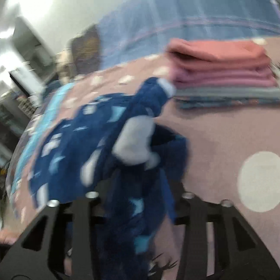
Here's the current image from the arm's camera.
I'd like the distance from the camera to the blanket near (224, 133).
[A] 7.2 cm
[B] 15.0 cm
[B]
Compared with the spot at pixel (47, 88), is the spot at pixel (229, 163) farther from the camera?
[A] No
[B] Yes
[A]
Depth-wise, how much farther is the spot at pixel (46, 61) than the spot at pixel (30, 161)?
[A] 382.6 cm
[B] 673.4 cm
[C] 123.4 cm
[D] 217.3 cm
[D]
Looking at this photo, is the spot at pixel (70, 97) or the spot at pixel (179, 142) farther from where the picture was taken?
[A] the spot at pixel (70, 97)
[B] the spot at pixel (179, 142)
[A]
Tell me how far into the scene the spot at pixel (166, 28) sits, measured from the camera.
[A] 16.8 cm
[B] 58.1 cm
[C] 31.2 cm
[D] 108.3 cm
[B]
Tell me the distance between the spot at pixel (47, 88) and the spot at pixel (179, 142).
[A] 147.5 cm
[B] 27.9 cm
[C] 48.6 cm
[D] 84.7 cm
[A]
